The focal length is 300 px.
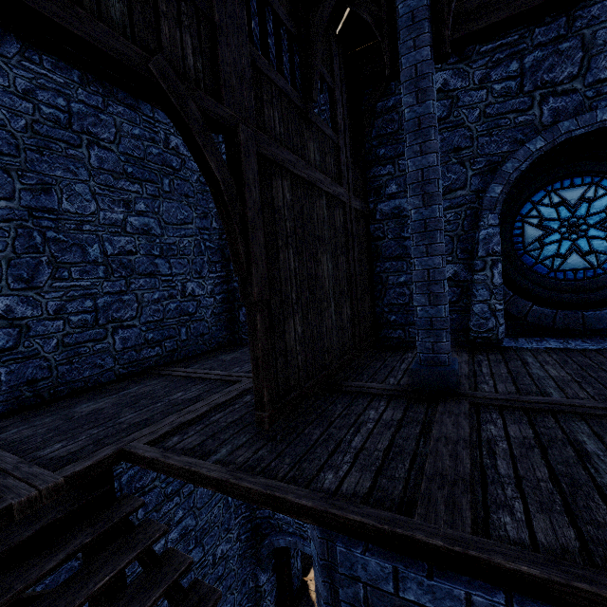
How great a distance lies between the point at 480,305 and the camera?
18.8 feet

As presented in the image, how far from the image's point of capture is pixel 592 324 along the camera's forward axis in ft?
19.2

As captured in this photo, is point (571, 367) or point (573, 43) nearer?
point (571, 367)

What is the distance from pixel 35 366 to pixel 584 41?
33.8ft

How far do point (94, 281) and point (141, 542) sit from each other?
4.56 meters

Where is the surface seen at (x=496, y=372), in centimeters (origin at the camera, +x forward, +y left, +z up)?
(451, -287, -102)

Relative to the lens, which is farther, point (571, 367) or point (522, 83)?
point (522, 83)

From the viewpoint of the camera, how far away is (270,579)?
962 cm

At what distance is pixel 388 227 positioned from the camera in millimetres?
6652

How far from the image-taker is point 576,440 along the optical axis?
104 inches

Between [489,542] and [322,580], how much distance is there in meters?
1.50

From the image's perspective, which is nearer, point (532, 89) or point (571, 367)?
point (571, 367)

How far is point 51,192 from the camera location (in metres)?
5.16

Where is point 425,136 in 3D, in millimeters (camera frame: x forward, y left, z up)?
(3654, -1467, 2016)

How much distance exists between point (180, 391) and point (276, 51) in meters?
6.43

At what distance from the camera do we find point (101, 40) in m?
1.78

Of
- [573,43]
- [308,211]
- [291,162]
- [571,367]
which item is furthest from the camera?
[573,43]

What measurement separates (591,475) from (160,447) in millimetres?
3694

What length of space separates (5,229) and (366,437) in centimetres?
594

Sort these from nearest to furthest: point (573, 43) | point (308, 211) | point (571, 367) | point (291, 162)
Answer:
point (291, 162) < point (308, 211) < point (571, 367) < point (573, 43)

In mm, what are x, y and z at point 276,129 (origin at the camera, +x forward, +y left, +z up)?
(3547, 316, 2034)

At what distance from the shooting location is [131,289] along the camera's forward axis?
6.29m

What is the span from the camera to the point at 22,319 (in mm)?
4742
